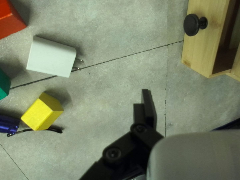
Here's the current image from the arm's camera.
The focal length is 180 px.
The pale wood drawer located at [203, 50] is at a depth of twenty-seven centimetres.
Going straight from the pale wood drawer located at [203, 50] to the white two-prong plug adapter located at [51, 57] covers twenty-two centimetres.
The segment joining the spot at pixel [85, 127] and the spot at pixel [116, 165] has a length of twenty-five centimetres.
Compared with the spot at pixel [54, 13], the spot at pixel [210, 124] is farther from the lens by twenty-seven centimetres.
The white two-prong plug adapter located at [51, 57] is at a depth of twenty-three centimetres.
